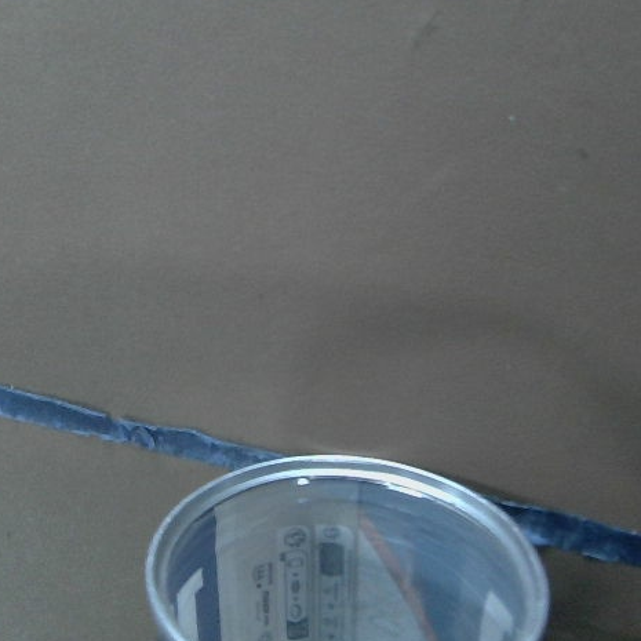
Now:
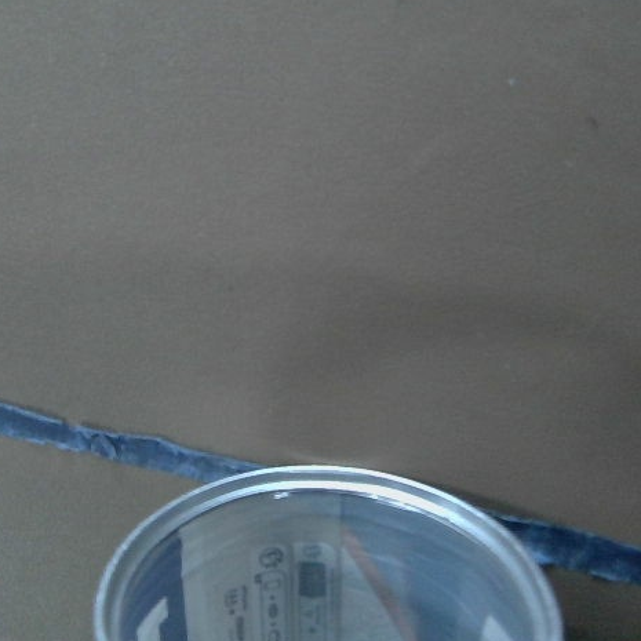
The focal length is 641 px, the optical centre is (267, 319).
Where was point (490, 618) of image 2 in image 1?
[490, 593]
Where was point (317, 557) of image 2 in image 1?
[336, 539]
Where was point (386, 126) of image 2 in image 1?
[402, 155]
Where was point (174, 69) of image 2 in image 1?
[214, 103]
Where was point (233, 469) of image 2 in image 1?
[261, 458]
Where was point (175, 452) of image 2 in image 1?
[208, 443]
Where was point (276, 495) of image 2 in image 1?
[300, 481]
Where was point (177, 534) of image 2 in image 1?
[212, 511]
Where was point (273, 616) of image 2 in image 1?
[296, 592]
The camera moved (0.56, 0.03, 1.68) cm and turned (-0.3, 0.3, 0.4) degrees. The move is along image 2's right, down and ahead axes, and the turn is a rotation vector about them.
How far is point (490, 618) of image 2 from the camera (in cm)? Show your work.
In image 1: (490, 593)
Lens distortion: small
Without the rotation = (490, 593) rotated by (0.3, -0.3, -0.4) degrees = (488, 587)
Disparity in y = 587 − 618 = -31 px
Pixels from centre = 587 − 319 = 268 px
Depth = (focal length × move down − pixels from centre × move ahead) ÷ disparity = (641 × 0.03 − 268 × 1.68) ÷ (-31) = (19.23 − 450.24) ÷ (-31) = -431.01 ÷ (-31) = 13.9 cm
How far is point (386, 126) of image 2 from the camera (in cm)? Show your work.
In image 1: (402, 155)
Lens distortion: small
Without the rotation = (402, 155) rotated by (0.3, -0.3, -0.4) degrees = (398, 151)
Disparity in y = 151 − 126 = 25 px
Pixels from centre = 151 − 319 = -168 px
Depth = (focal length × move down − pixels from centre × move ahead) ÷ disparity = (641 × 0.03 − (-168) × 1.68) ÷ 25 = (19.23 − (-282.24)) ÷ 25 = 301.47 ÷ 25 = 12.1 cm
